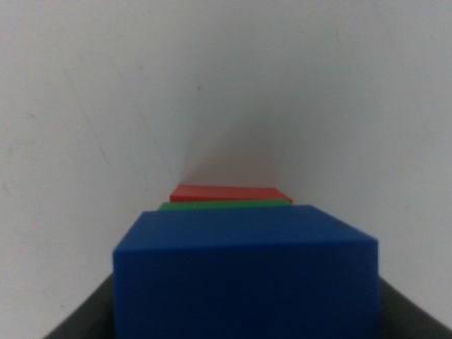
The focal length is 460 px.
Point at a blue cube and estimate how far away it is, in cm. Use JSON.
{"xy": [246, 288], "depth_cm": 9.5}
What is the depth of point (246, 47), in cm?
22.9
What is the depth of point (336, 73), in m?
0.233
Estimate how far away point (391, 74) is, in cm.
23.4
